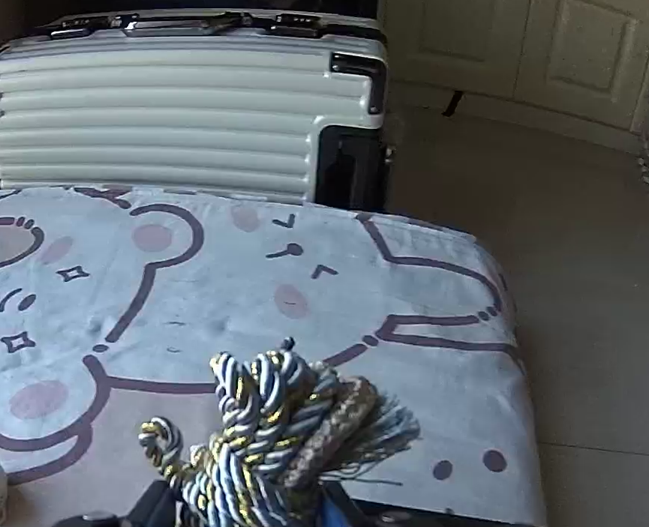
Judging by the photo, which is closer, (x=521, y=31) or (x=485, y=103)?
(x=521, y=31)

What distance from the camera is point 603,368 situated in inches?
28.61

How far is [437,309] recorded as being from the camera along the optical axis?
51.8cm

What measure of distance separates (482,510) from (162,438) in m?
0.301

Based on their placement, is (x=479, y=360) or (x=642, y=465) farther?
(x=642, y=465)

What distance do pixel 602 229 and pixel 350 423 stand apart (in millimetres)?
1083

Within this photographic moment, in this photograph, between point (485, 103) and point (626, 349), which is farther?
point (485, 103)

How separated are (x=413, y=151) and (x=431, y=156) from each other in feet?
0.132

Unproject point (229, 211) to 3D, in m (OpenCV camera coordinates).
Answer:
(-0.103, -0.059, 0.609)

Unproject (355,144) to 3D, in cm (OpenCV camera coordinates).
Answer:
(3.5, -13.0, 59.9)

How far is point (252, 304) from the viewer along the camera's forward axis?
501 mm

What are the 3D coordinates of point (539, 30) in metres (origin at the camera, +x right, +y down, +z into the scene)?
(0.545, -0.595, 1.240)

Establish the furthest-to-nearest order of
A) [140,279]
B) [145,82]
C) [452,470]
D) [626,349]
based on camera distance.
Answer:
1. [626,349]
2. [145,82]
3. [140,279]
4. [452,470]

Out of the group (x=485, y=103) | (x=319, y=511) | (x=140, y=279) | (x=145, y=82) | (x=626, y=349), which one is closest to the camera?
(x=319, y=511)

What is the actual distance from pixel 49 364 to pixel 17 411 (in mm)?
54

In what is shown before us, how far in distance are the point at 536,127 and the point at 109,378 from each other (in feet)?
4.295

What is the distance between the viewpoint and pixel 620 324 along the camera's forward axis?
31.88 inches

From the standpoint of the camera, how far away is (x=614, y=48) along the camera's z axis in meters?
1.221

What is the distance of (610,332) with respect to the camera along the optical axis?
79.2 centimetres

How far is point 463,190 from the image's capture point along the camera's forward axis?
1.086 metres

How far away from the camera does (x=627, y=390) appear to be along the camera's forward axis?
695 millimetres

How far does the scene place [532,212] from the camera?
1.048 m

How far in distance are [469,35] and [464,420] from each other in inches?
44.75
